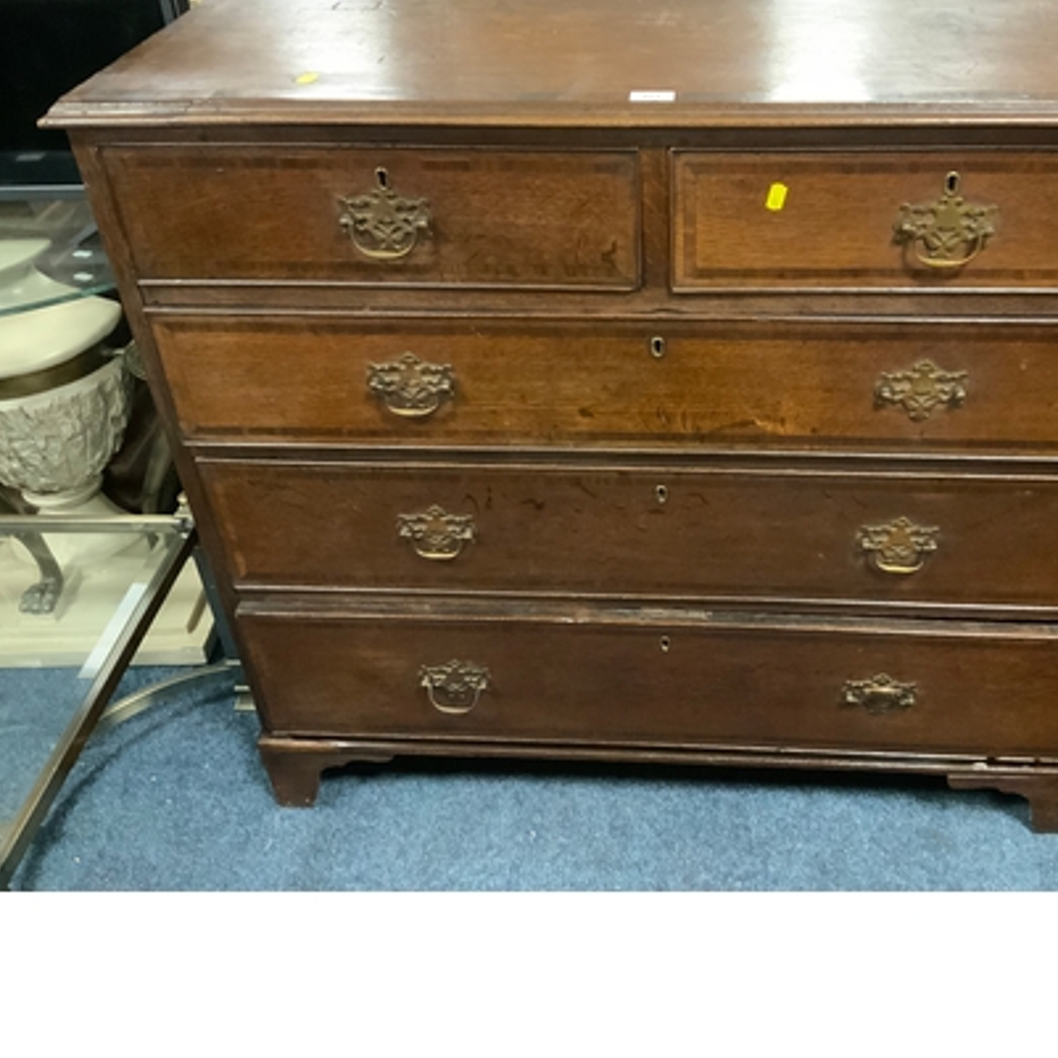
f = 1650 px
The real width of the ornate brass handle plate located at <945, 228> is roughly 0.1 metres.
